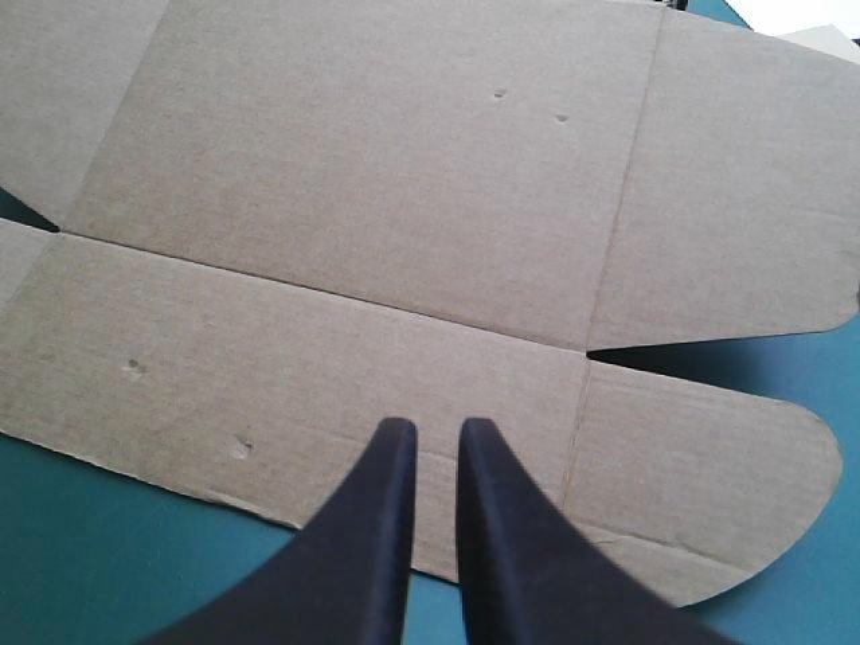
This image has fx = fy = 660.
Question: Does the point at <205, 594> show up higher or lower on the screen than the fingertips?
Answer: Lower

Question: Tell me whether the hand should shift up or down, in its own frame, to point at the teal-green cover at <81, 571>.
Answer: down

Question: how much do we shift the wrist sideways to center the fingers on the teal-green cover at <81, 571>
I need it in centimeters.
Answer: 13.6 to the left

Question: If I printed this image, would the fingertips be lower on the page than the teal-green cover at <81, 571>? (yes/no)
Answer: No

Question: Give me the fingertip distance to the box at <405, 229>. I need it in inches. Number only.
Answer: 7.8

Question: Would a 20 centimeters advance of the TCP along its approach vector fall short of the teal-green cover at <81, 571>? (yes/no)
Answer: No

